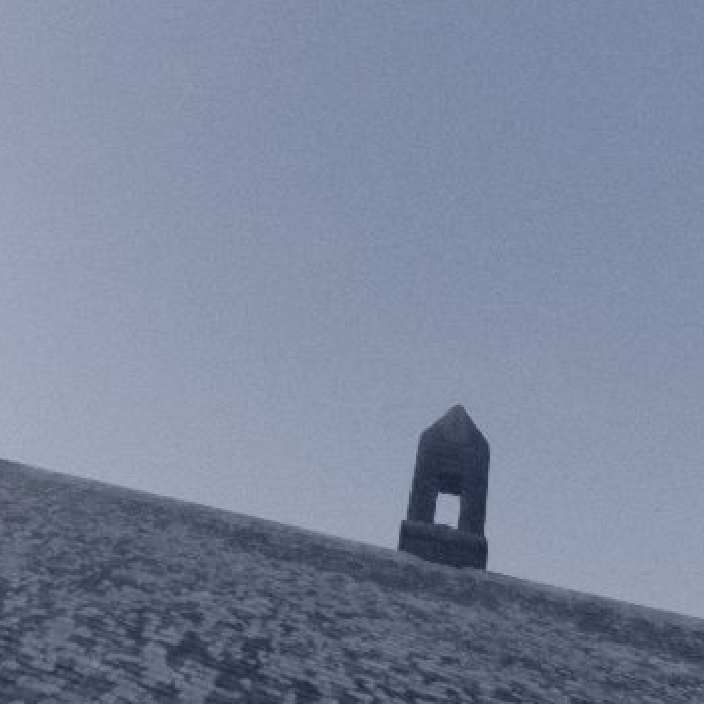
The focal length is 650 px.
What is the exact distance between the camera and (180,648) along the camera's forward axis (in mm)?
10517

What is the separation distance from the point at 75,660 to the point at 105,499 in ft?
21.0

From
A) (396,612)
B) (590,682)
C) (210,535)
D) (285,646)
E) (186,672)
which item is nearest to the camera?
(186,672)

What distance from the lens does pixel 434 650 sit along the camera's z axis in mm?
11955

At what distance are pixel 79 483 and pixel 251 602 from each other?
21.6 feet

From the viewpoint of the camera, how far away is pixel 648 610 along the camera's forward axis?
14.2 m

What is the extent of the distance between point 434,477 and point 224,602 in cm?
602

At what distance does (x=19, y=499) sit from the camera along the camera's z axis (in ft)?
48.8

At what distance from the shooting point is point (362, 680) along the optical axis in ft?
35.1

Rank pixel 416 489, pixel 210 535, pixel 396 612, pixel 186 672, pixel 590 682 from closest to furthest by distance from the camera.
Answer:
1. pixel 186 672
2. pixel 590 682
3. pixel 396 612
4. pixel 210 535
5. pixel 416 489

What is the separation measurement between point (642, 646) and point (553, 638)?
160cm

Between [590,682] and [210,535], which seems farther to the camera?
[210,535]

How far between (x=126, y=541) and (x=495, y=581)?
25.6ft

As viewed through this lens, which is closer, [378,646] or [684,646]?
[378,646]

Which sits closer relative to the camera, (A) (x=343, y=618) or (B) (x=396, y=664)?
(B) (x=396, y=664)

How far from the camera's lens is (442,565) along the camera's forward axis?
14.8 meters

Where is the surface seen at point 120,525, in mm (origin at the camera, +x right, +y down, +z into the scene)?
(-5400, 4001, 14469)

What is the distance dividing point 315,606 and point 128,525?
4867 mm

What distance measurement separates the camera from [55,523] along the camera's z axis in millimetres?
13977

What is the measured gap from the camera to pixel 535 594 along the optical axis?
1433 cm

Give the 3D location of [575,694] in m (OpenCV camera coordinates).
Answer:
(3.37, 5.40, 11.48)

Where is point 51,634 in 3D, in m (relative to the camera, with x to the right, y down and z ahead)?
(-4.91, 4.58, 10.16)

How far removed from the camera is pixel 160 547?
542 inches
